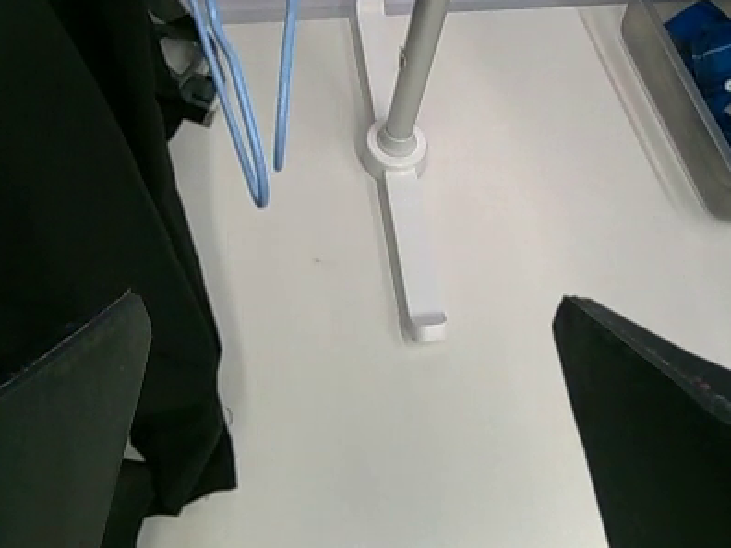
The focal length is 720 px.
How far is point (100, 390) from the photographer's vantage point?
0.124m

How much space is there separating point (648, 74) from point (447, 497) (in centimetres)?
47.8

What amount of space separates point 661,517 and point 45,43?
34.6cm

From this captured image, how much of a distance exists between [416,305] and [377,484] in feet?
0.458

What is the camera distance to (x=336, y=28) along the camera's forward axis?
0.727 metres

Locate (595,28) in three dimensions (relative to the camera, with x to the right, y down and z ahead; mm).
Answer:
(254, -271, 775)

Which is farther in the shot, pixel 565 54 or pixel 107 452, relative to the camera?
pixel 565 54

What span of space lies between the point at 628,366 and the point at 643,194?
62.2 cm

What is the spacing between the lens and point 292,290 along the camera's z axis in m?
0.596

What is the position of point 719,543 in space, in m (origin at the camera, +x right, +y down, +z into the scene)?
(0.042, 0.032, 0.087)

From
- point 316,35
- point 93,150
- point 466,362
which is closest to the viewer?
point 93,150

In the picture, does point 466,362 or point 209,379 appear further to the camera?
point 466,362

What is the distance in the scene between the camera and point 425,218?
0.620 meters

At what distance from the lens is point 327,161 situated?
65.5cm

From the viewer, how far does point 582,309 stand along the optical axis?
13.9 centimetres

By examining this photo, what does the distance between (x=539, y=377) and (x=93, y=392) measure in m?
0.511

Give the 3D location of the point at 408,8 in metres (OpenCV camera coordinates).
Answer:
(0.047, -0.285, 0.754)

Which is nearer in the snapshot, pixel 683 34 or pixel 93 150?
pixel 93 150

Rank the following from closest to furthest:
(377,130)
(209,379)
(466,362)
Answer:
1. (209,379)
2. (466,362)
3. (377,130)

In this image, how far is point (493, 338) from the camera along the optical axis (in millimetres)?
601

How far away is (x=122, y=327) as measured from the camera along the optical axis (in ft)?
0.439

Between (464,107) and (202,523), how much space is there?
1.450ft

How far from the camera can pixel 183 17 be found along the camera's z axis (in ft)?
2.060
